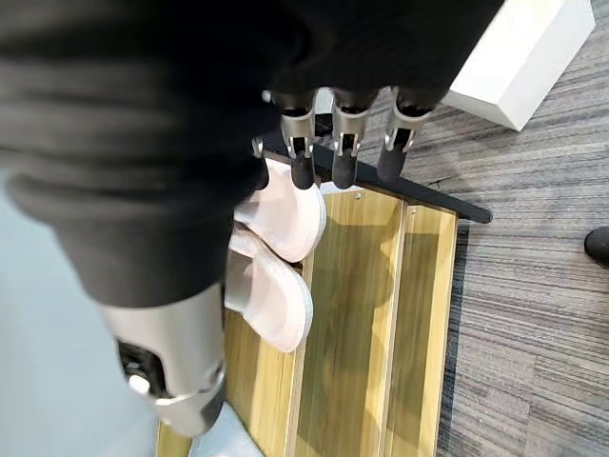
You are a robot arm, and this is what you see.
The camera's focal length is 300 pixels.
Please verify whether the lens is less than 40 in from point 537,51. Yes
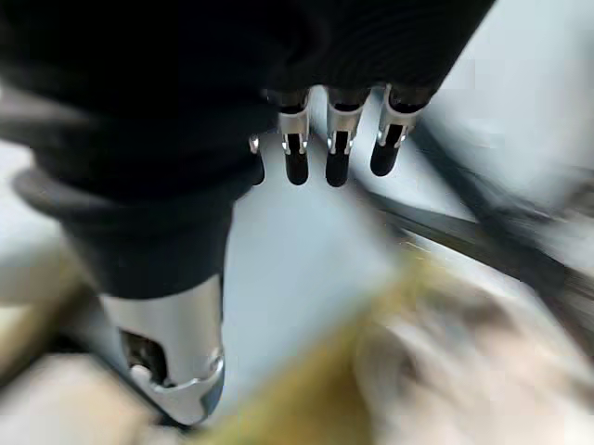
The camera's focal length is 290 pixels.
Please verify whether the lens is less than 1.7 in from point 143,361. No
